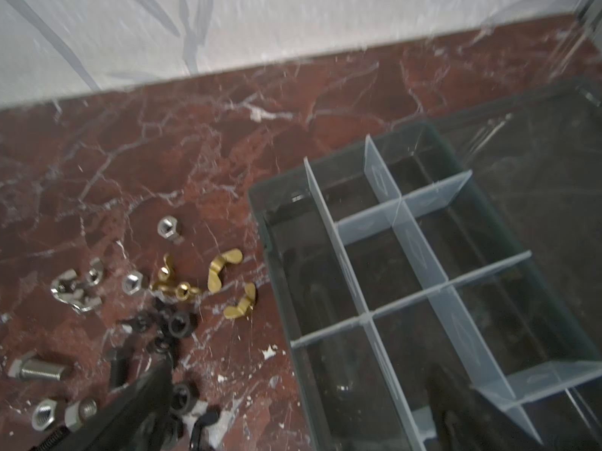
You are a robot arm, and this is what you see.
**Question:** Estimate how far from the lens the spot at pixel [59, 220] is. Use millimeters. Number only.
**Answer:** 347

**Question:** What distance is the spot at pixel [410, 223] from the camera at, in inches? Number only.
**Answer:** 8.7

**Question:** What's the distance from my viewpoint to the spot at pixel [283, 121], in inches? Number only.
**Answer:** 14.0

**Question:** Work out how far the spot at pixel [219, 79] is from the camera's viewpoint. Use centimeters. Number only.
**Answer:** 41.3

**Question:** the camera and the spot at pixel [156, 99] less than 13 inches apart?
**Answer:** no

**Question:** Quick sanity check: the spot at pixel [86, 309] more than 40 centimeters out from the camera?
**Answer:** no

